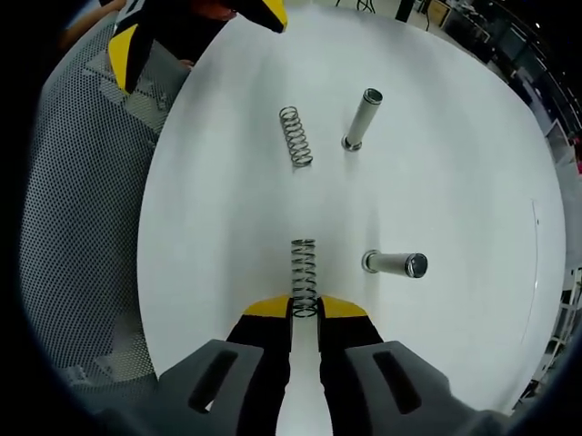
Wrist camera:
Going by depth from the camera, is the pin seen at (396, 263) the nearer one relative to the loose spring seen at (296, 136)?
Yep
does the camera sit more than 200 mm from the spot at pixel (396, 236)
Nope
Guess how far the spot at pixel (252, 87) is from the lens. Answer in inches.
The depth is 6.4 in.
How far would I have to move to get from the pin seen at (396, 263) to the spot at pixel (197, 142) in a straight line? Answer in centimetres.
It comes to 17.7 cm.
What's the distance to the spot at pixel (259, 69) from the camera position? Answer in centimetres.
I'd say 16.9 cm.
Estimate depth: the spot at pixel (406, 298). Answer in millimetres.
The spot at pixel (406, 298) sits about 120 mm away.
